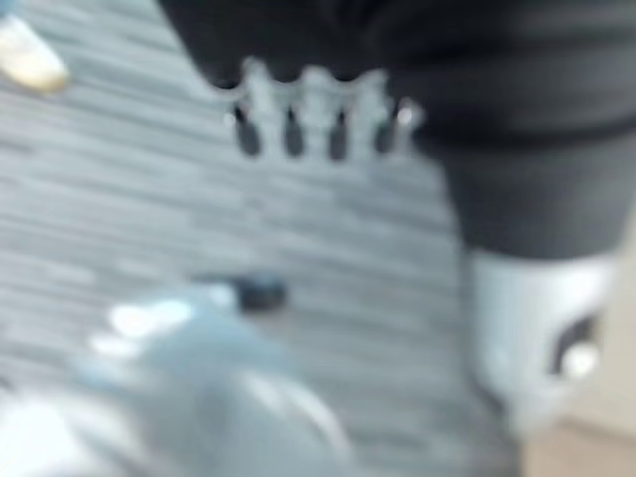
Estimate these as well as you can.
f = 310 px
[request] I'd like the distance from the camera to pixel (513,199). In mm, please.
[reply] 88mm
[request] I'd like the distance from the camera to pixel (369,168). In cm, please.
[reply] 65.5cm
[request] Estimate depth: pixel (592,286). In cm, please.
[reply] 10.3cm
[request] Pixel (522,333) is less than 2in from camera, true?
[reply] no
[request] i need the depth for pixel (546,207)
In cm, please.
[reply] 8.7cm
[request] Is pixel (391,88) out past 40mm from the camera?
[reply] yes
